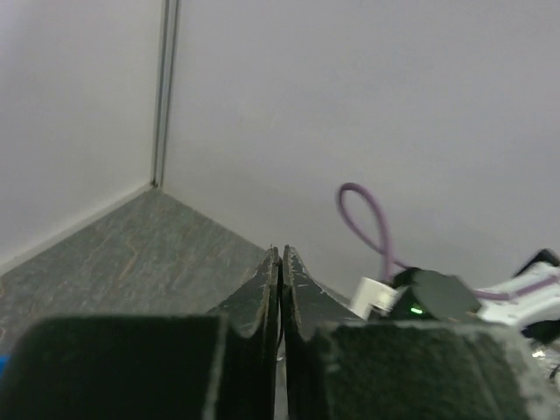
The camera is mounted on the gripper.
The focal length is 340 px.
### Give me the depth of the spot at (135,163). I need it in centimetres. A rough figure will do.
90 centimetres

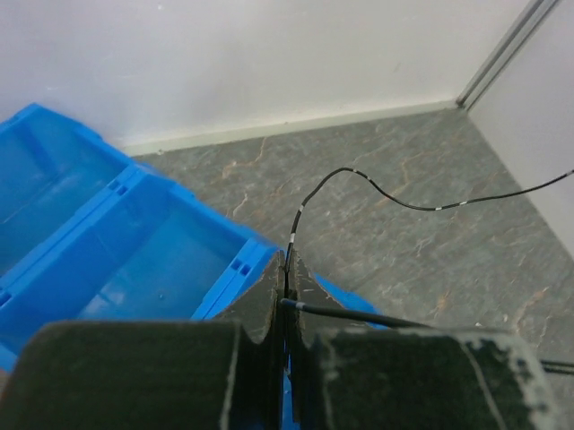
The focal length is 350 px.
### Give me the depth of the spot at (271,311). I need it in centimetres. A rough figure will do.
9 centimetres

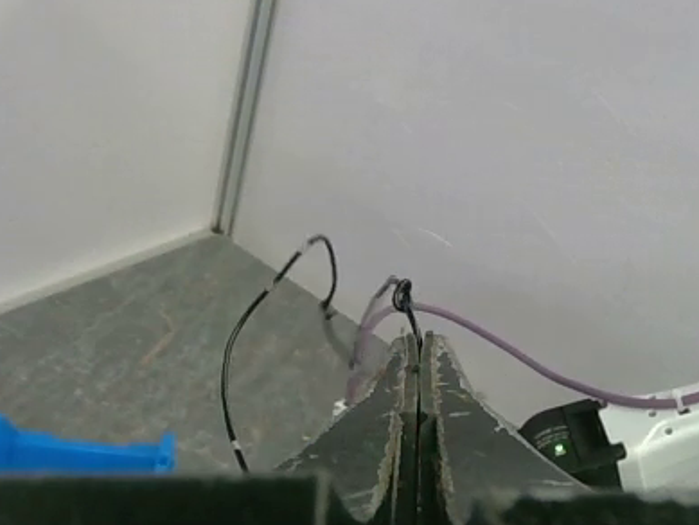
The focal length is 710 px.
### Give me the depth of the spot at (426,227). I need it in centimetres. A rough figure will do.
97 centimetres

